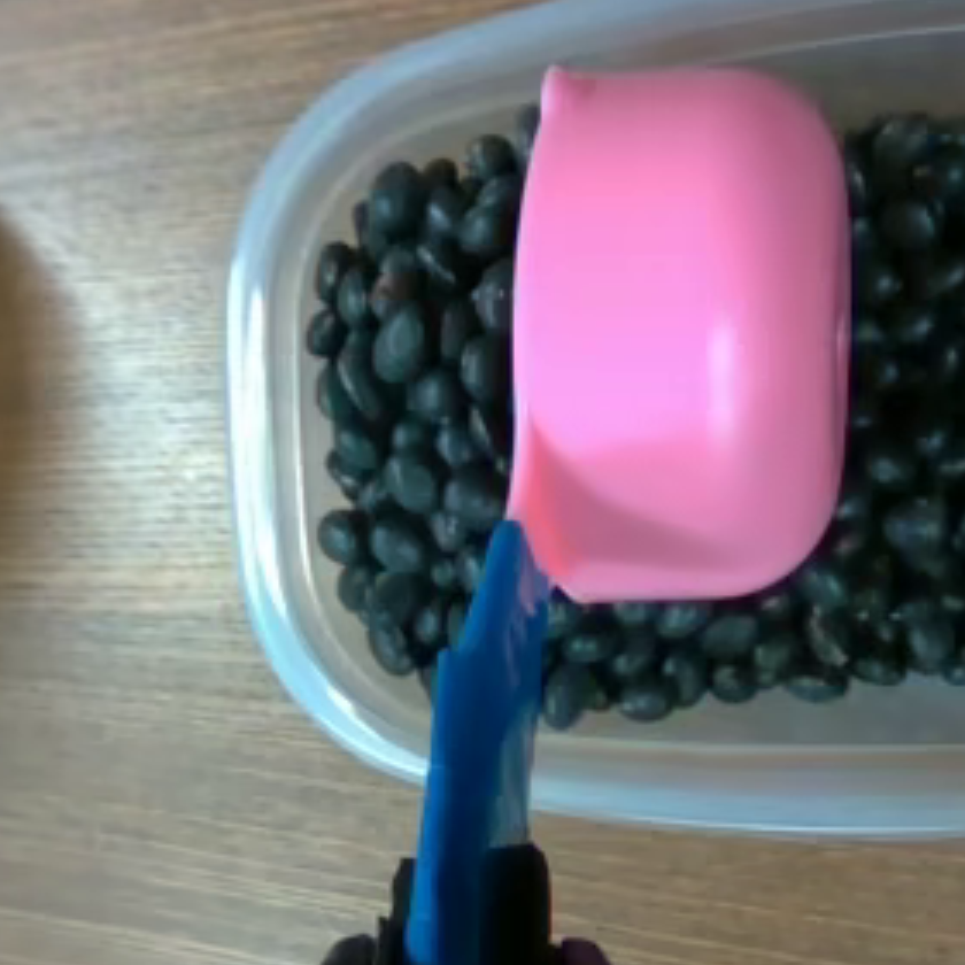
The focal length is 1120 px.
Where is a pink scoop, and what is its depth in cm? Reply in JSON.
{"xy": [680, 229], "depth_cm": 13.4}
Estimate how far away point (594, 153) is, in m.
0.138
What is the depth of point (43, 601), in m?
0.289
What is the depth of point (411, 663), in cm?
18.5
